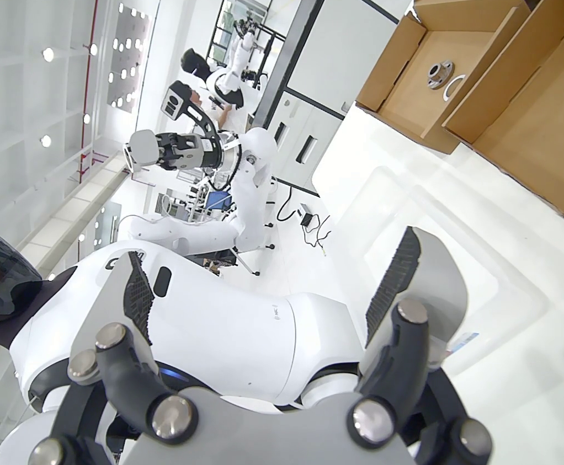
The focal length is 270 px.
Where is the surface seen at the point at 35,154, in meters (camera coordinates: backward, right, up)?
(-4.398, -4.352, 1.379)

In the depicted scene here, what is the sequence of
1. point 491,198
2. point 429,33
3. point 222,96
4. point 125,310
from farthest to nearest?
point 222,96, point 429,33, point 491,198, point 125,310

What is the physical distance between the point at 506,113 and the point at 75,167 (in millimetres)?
7136

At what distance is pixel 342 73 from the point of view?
0.998 meters

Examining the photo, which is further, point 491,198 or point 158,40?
point 158,40

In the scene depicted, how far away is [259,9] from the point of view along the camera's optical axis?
15.353 feet

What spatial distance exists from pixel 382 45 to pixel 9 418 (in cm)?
652.8

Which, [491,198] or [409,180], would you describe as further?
[409,180]

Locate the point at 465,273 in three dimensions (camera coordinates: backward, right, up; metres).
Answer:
(-0.367, 0.255, -0.058)

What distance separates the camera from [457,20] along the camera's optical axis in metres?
0.488

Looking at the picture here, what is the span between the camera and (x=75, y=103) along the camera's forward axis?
16.291ft

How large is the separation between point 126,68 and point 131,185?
2361 mm

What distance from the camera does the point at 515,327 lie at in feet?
0.962

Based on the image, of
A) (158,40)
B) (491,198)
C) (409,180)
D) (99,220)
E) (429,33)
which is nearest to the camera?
(491,198)

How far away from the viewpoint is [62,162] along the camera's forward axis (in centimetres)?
510.7

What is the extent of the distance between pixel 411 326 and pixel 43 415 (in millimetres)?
425

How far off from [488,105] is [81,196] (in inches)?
266.57

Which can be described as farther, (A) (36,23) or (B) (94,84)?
(B) (94,84)

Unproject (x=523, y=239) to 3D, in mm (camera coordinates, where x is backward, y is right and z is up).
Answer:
(-314, 293, -9)

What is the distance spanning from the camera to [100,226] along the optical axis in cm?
569.4

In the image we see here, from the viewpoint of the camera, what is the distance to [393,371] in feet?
0.204

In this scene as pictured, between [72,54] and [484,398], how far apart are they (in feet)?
21.726

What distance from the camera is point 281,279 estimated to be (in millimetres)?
3116
